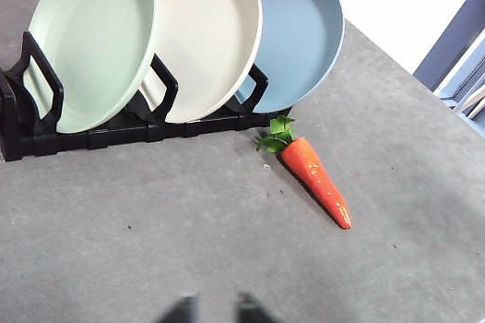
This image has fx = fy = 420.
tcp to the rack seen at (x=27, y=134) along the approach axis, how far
31.4 centimeters.
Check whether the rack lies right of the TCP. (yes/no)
No.
